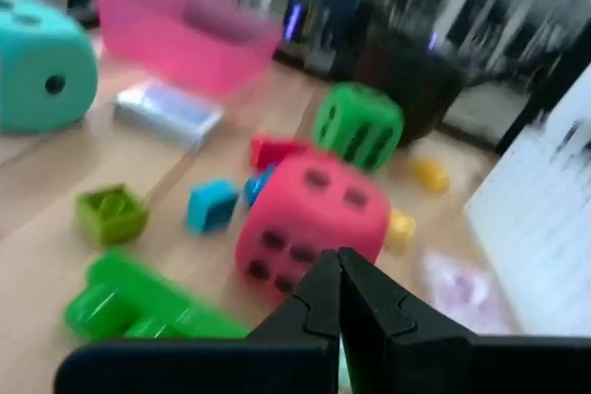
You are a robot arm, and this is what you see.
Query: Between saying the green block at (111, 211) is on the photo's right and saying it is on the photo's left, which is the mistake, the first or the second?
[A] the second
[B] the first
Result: B
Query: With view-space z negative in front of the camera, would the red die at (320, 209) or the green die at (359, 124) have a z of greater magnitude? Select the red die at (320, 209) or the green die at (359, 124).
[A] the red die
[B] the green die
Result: B
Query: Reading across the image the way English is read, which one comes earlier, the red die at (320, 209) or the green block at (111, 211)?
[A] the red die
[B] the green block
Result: B
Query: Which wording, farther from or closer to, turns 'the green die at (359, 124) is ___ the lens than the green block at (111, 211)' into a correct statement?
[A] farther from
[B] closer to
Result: A
